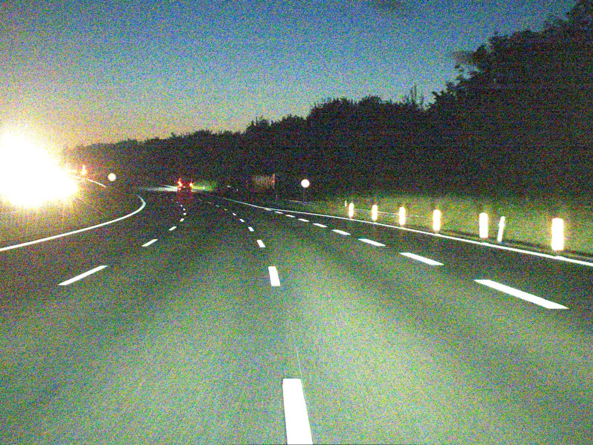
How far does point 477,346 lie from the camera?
43.9 ft

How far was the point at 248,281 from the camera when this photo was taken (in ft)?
76.4

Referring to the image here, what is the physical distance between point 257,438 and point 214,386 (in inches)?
91.9

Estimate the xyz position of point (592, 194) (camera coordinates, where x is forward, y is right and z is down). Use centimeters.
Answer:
(4567, 1070, -101)

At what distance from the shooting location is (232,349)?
1319 centimetres

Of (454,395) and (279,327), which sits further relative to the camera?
(279,327)

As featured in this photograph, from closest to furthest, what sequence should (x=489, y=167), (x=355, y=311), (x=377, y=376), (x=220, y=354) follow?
(x=377, y=376) < (x=220, y=354) < (x=355, y=311) < (x=489, y=167)

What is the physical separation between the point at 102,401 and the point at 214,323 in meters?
6.00

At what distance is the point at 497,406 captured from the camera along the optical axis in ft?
31.2

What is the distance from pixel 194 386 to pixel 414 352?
3.08 metres

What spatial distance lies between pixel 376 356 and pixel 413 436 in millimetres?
4154

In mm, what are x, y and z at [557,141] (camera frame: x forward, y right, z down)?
(55714, 11515, -3548)

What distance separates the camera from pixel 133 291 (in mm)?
20591

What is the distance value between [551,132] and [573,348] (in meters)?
46.5

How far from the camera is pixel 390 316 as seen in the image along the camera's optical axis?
1667 centimetres

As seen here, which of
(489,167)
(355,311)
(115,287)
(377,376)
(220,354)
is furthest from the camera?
(489,167)

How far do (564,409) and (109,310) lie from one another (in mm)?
9263

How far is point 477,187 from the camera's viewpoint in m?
69.6

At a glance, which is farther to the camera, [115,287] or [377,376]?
[115,287]

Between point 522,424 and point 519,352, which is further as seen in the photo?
point 519,352

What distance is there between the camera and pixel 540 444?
8.00 m

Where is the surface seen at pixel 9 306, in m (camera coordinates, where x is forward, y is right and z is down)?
(17.61, -3.97, 1.16)

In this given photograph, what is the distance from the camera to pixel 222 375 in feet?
36.7
